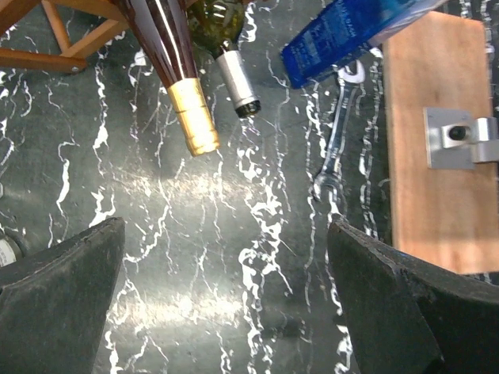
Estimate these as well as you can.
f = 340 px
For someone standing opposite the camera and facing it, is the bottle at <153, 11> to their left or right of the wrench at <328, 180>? right
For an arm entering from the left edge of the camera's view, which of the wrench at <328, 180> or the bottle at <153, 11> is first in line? the bottle
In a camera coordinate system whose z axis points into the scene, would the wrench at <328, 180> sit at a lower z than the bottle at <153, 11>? no
